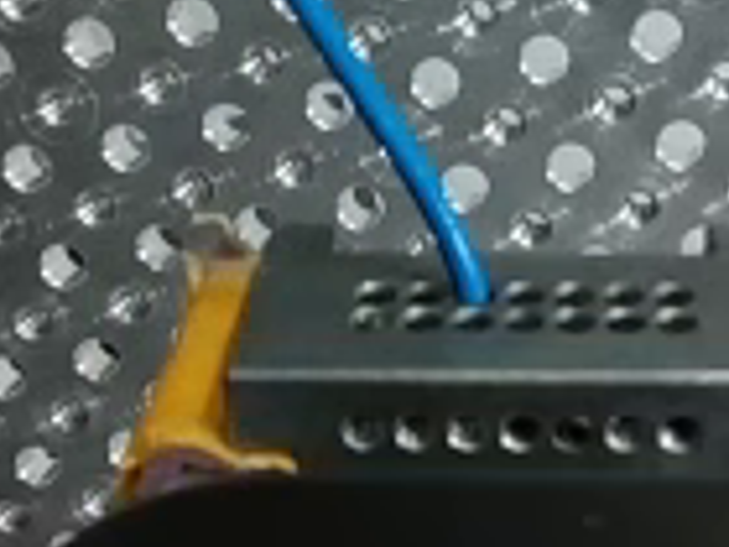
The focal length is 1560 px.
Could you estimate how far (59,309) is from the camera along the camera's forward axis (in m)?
0.311

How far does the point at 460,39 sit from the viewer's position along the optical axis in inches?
10.76

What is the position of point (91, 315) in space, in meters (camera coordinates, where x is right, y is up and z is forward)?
(-0.053, -0.008, 0.310)

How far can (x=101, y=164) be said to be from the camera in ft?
0.975

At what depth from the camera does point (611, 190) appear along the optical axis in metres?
0.278

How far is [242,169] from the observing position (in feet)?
0.956

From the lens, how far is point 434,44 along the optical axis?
0.275 m

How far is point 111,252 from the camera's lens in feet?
0.996

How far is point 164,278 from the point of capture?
0.304 metres

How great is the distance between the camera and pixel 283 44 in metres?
0.281

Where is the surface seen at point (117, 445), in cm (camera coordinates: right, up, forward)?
(-4.9, -3.4, 32.1)

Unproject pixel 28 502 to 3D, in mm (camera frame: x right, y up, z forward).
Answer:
(-68, -47, 330)
